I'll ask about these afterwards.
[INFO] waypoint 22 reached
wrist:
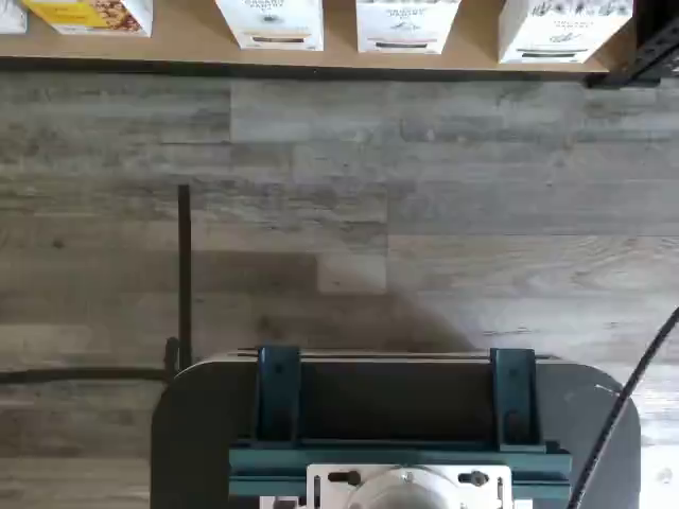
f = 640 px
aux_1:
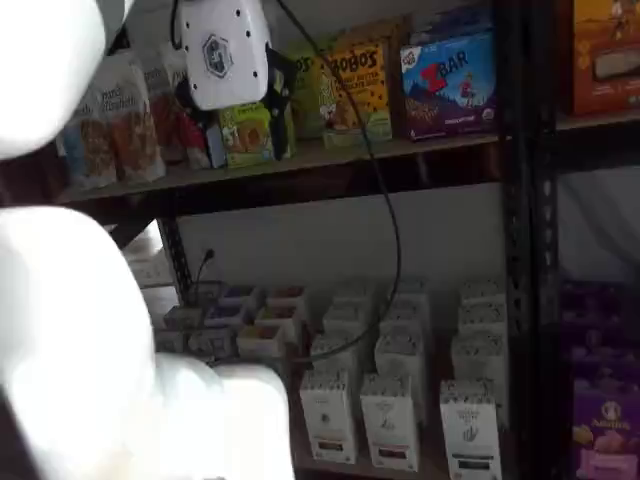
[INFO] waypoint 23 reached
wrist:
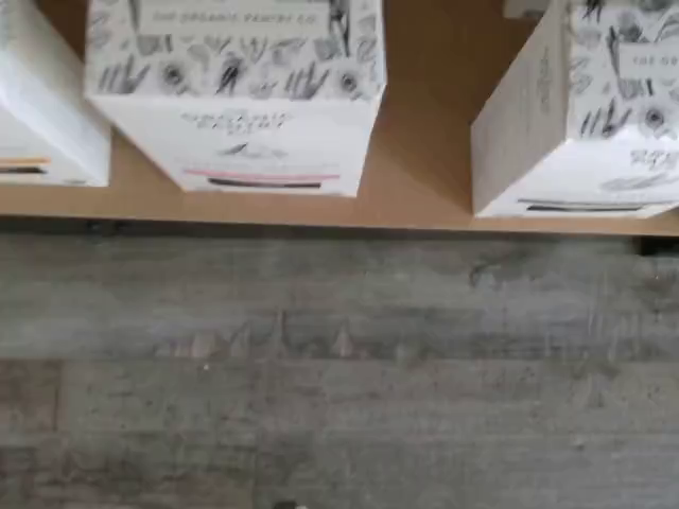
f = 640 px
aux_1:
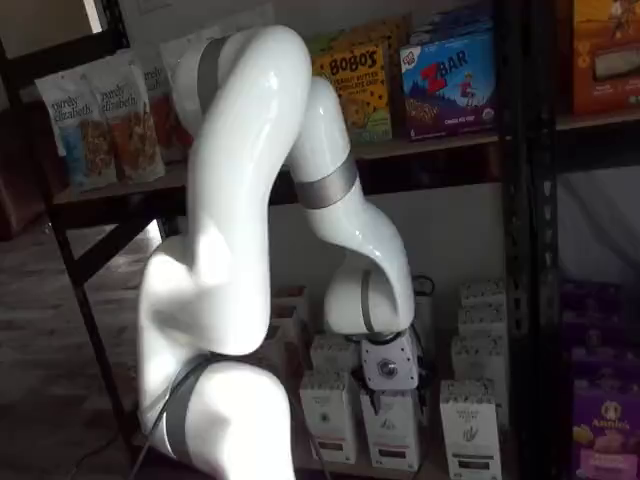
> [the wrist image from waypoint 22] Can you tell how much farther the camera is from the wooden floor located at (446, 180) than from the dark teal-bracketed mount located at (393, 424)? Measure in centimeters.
Approx. 34.6 centimeters
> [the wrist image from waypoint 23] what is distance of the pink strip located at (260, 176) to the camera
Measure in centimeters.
Approx. 37.8 centimeters
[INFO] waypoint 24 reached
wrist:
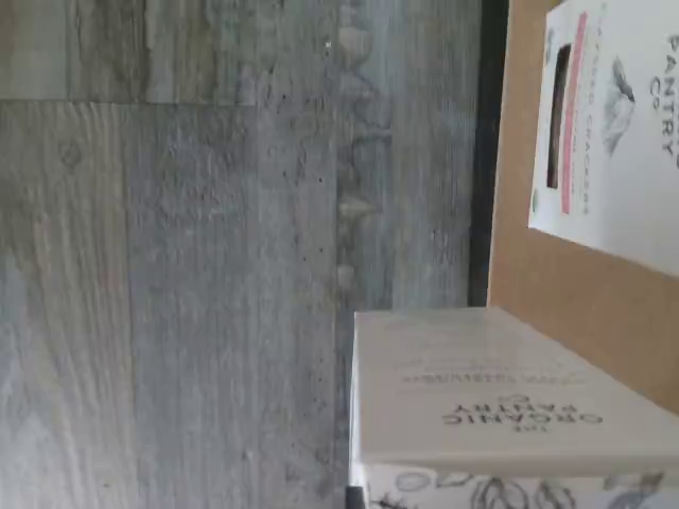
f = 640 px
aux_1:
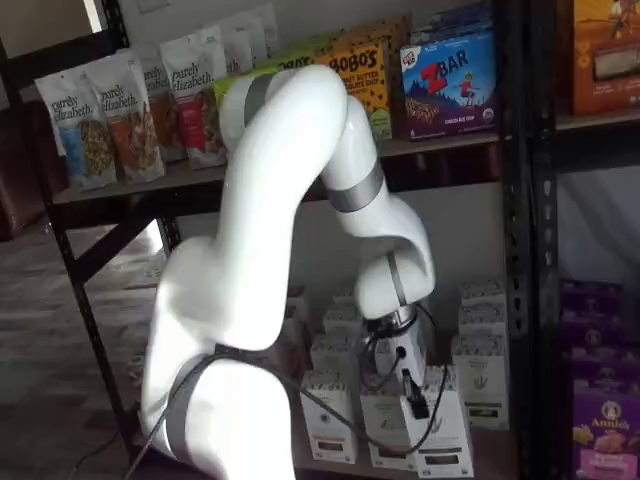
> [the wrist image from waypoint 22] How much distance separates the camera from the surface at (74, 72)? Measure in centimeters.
Approx. 99.9 centimeters
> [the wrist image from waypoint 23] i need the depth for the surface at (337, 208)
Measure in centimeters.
Approx. 44.2 centimeters
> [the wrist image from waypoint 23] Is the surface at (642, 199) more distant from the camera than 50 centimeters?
No
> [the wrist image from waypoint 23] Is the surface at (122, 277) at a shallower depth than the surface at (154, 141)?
No
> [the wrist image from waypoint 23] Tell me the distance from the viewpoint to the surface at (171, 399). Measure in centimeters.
Approx. 48.8 centimeters
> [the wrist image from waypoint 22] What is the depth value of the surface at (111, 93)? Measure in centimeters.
Approx. 99.9 centimeters
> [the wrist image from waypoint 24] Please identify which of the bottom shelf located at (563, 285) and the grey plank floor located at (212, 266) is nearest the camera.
The bottom shelf
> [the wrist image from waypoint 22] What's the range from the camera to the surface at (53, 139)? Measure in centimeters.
Approx. 100.4 centimeters
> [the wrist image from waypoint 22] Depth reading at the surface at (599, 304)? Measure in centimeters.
Approx. 98.4 centimeters
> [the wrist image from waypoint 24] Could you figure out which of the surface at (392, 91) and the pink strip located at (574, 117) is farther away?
The surface at (392, 91)
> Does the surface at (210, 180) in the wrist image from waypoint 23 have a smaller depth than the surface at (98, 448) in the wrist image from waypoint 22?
Yes
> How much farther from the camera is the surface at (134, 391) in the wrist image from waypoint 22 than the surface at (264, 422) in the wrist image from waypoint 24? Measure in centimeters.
54.7 centimeters
